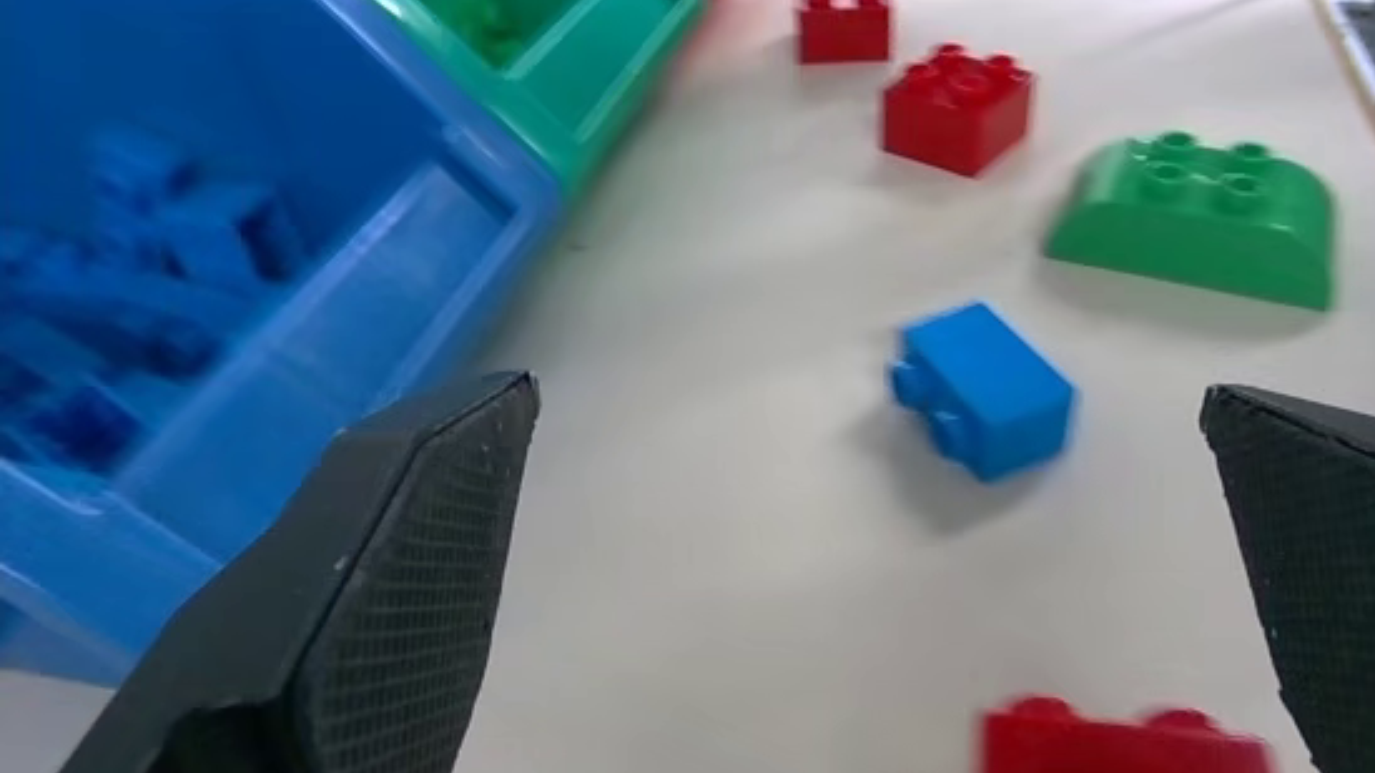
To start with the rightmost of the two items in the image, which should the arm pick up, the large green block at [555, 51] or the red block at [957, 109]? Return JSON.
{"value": "the red block"}
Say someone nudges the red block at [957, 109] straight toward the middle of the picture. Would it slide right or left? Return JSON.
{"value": "left"}
